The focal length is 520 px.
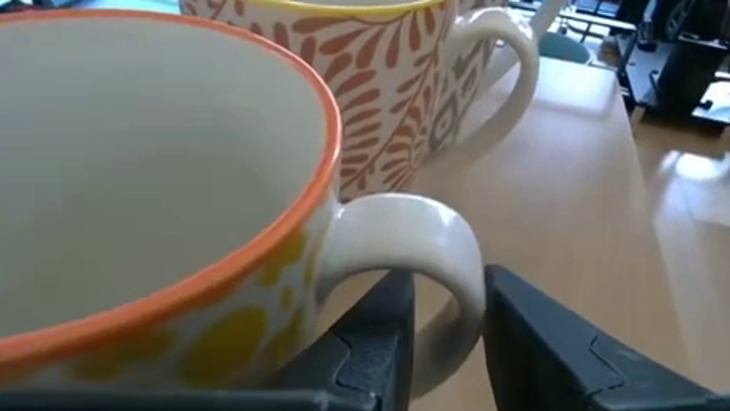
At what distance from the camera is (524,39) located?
15.0 centimetres

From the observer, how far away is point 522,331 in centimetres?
7.8

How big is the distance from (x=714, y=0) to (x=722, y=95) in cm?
13.4

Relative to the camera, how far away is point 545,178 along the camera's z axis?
9.90 inches

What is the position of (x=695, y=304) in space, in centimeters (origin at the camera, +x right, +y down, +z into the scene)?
(25.9, 7.8, 39.0)

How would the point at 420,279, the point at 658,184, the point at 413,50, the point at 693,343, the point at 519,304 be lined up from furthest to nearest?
the point at 658,184 > the point at 693,343 > the point at 420,279 > the point at 413,50 > the point at 519,304

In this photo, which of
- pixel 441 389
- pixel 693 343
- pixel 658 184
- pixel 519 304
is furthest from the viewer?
pixel 658 184

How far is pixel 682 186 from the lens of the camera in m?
0.51

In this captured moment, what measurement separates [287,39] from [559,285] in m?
0.14

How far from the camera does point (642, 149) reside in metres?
0.55

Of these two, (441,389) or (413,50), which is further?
(441,389)

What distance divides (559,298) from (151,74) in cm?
15.9

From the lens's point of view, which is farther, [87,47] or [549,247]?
[549,247]

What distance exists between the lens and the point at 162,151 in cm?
11.9

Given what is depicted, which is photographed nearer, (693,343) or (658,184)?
(693,343)

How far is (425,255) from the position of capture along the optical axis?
85 mm

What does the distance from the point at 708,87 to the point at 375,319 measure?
65.4 centimetres

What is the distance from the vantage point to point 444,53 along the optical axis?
145 millimetres

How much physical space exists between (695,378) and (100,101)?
38.9cm

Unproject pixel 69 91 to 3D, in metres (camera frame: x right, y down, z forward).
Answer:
(-0.062, -0.024, 0.112)

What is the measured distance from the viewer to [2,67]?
10.6 centimetres

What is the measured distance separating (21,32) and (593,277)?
0.651 feet

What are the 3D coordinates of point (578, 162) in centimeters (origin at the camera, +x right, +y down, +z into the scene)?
(11.2, -2.3, 26.5)
